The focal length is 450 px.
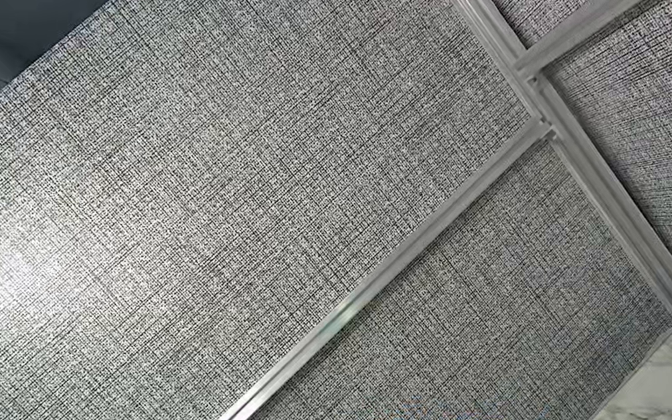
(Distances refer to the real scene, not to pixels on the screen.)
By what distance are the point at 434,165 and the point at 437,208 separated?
0.067 meters

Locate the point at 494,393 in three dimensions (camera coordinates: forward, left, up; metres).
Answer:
(0.719, -0.272, -0.294)

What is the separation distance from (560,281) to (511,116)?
0.279m

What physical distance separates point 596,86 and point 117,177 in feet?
2.374

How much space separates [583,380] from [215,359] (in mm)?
624

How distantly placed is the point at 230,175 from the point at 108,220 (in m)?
0.185

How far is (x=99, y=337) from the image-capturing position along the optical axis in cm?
69.0

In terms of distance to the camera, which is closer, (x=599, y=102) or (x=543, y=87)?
(x=599, y=102)

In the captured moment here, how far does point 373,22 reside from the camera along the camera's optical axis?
0.730 metres

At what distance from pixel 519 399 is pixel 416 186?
1.269 feet

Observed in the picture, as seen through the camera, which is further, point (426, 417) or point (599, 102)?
point (426, 417)

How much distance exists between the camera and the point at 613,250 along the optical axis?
2.431ft

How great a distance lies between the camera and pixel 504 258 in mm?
730

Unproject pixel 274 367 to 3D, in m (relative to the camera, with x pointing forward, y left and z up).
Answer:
(0.691, 0.093, -0.231)

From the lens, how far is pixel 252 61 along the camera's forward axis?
71.9 centimetres

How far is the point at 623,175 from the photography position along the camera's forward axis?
0.714 meters

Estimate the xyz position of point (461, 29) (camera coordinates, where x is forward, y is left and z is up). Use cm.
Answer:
(73.5, -21.0, 27.4)

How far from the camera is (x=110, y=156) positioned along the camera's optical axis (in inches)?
27.64

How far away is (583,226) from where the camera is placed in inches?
29.16

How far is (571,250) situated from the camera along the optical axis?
73.8 cm
